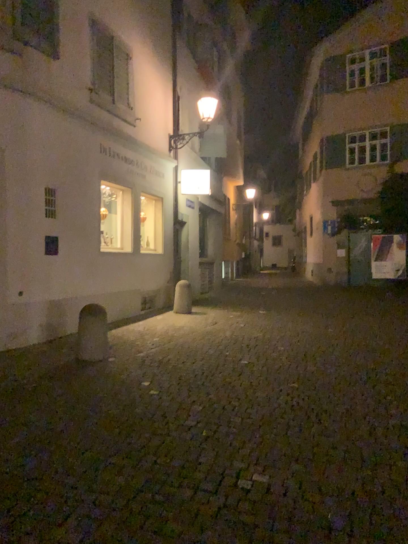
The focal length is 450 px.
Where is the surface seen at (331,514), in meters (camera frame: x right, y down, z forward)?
(0.73, 1.41, 2.56)

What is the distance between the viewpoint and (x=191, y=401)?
4.28 metres

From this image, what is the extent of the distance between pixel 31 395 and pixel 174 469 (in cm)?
190

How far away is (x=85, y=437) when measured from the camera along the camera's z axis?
11.4 ft

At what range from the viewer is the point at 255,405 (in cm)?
422

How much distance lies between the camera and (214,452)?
3.27 meters

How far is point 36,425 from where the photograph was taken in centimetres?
364

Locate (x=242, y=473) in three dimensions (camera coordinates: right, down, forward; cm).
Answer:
(26, 137, 297)

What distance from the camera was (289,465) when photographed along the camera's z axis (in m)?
3.11

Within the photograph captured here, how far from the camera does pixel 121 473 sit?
2.94 m

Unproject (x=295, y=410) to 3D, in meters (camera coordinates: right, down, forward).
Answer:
(0.84, 1.31, 4.12)

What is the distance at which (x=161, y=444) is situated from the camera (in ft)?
11.1

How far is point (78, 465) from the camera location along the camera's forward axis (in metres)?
3.03

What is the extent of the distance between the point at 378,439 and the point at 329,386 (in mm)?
1237
